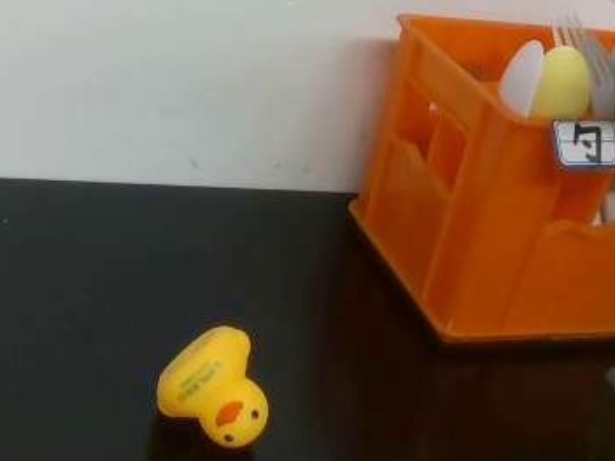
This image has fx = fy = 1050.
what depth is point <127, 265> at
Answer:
57.4 cm
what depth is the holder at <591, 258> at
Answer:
57.2 cm
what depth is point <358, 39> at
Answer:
64.4 cm
